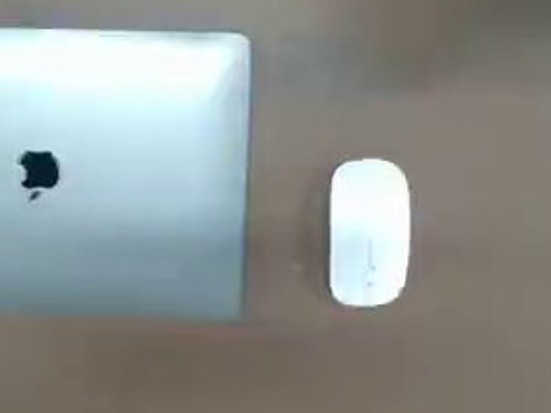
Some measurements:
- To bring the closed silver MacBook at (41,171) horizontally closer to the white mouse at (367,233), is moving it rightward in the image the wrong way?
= no
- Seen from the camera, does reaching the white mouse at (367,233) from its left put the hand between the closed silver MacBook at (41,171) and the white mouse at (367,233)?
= yes
